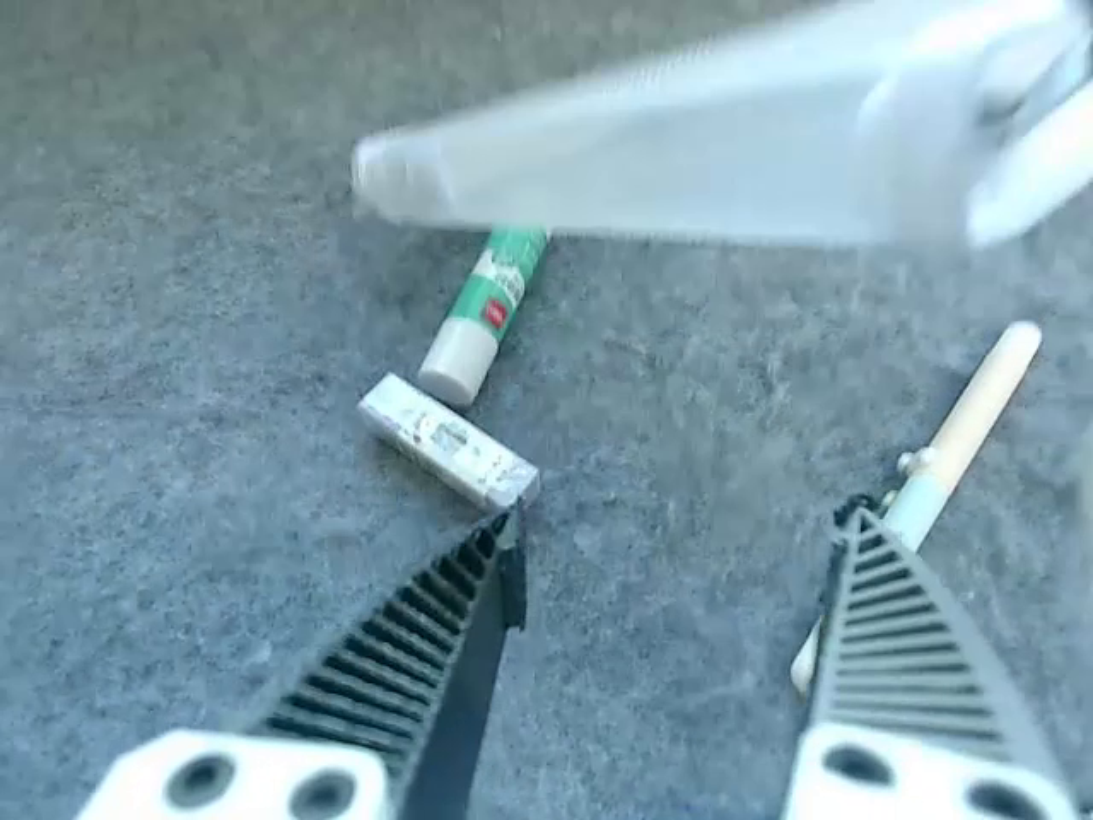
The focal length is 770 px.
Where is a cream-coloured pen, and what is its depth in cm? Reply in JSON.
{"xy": [957, 436], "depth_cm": 23.9}
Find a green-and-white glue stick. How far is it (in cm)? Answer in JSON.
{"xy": [482, 315], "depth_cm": 25.8}
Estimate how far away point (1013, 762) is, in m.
0.071
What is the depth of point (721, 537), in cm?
23.1
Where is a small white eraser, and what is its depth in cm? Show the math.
Location: (448, 441)
Edges: (431, 471), (466, 420)
Apparent size = √((466 - 431)² + (471 - 420)²) = 62 px
Physical size ≈ 1.9 cm
Distance from the camera = focal length · physical size / apparent size = 770 · 1.9 / 62 = 23.6 cm
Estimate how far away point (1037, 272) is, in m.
0.278
